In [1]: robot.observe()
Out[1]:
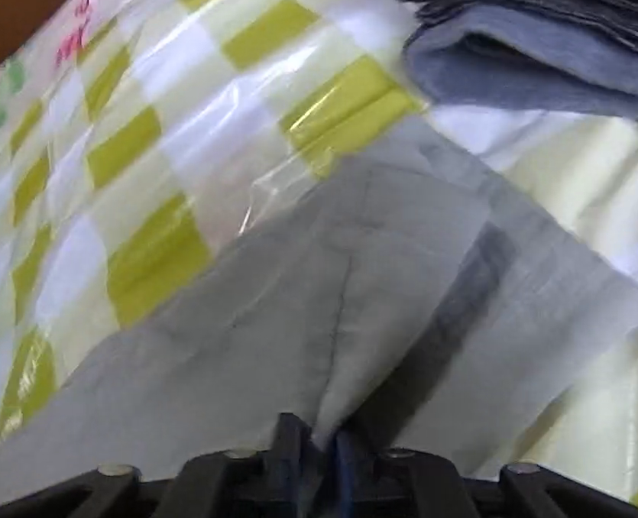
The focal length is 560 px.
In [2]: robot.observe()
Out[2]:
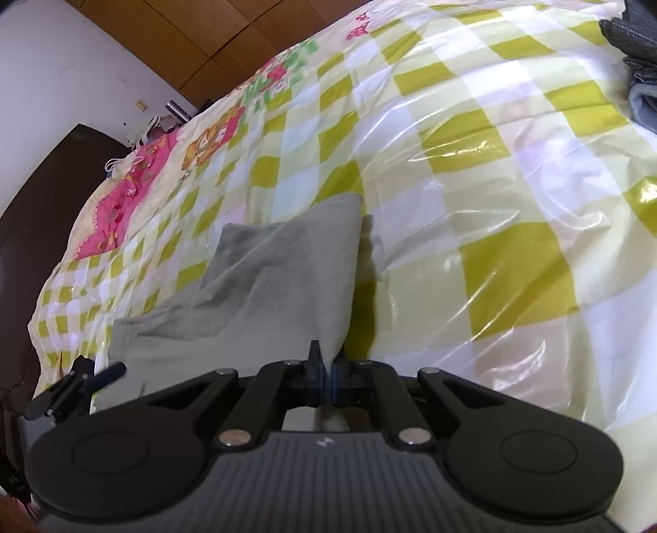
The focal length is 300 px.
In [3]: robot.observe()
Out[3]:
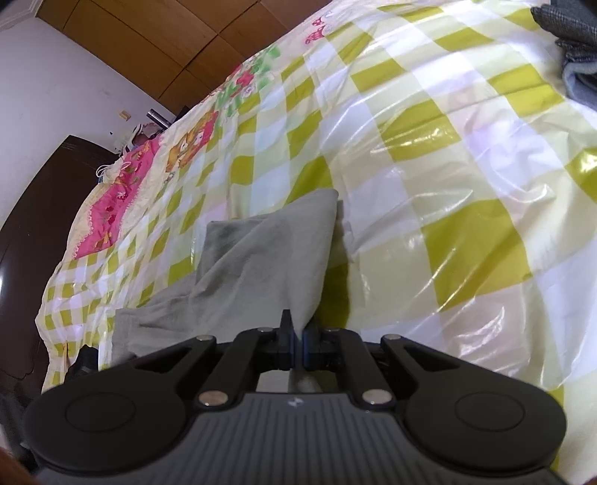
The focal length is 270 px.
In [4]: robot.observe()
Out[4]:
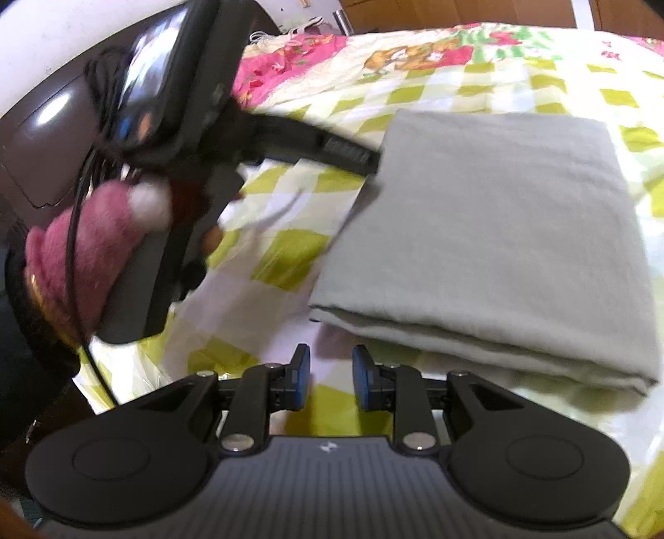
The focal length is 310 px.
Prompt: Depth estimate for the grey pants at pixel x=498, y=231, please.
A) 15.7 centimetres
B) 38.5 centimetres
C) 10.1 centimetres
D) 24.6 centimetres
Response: A

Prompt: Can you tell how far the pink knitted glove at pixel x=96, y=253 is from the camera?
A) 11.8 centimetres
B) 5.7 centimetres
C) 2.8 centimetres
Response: A

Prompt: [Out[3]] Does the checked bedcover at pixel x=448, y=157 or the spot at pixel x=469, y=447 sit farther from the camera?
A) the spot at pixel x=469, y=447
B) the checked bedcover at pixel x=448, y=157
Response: B

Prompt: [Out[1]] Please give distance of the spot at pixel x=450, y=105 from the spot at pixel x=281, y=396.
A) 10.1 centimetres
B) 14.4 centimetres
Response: B

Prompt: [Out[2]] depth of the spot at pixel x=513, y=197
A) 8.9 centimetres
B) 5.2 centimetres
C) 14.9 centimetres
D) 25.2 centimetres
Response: C

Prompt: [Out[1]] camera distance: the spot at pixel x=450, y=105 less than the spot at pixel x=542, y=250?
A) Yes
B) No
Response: B

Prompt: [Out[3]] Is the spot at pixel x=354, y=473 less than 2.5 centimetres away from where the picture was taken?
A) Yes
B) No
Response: B

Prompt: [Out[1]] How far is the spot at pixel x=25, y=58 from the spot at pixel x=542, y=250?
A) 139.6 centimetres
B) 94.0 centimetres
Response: B

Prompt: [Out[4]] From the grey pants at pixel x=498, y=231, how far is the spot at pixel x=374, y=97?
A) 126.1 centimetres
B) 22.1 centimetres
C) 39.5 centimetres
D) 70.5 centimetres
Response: C

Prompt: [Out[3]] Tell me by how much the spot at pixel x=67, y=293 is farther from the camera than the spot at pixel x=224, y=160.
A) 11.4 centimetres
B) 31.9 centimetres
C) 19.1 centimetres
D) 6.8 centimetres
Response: B

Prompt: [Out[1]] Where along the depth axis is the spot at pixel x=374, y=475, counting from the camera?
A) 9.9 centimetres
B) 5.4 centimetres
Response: A

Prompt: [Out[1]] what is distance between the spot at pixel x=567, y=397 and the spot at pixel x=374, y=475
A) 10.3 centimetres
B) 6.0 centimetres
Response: B

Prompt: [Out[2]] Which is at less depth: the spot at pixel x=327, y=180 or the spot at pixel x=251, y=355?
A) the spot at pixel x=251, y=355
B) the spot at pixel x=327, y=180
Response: A

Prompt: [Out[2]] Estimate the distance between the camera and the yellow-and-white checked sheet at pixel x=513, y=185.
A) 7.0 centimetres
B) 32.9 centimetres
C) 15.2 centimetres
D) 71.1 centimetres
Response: C

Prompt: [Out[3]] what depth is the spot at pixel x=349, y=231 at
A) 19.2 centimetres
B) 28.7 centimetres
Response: A

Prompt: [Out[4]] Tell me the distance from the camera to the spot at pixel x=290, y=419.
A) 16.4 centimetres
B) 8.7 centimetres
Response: A

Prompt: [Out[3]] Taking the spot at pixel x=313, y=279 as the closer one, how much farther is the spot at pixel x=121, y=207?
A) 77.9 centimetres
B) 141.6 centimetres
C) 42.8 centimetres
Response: A

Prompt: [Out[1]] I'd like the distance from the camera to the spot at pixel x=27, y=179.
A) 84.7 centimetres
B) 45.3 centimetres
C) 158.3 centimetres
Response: B

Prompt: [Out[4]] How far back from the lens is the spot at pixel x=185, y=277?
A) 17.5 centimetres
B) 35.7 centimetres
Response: A

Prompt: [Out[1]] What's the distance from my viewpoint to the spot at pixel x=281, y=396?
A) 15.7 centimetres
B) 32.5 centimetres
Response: A

